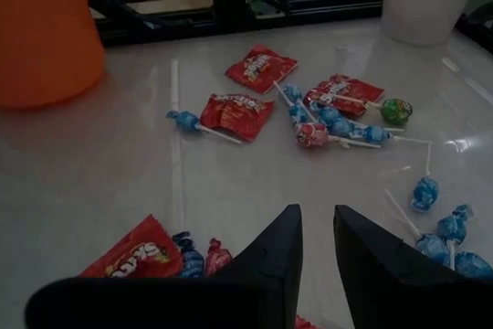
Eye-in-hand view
[request] If a cover slid in from the right edge of the image, would the small red candy at <312, 136> be hidden after or before the red packet at <144, 256>?
[reply] Before
[request] Which of the blue-wrapped lollipop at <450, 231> or the green sweet has the larger y coordinate if y increases upward in the image?
[reply] The green sweet
[request] Moving straight from the camera at a steady speed, which of the red packet at <144, 256> or the green sweet would be reached later?
[reply] The green sweet
[request] If the red packet at <144, 256> were shoved straight away from the green sweet, which way would it slide in the camera's view, right or left?
[reply] Left
[request] If the blue-wrapped lollipop tows the small red candy at <312, 136> behind it, which way is the pair heading in the image, right or left?
[reply] Right
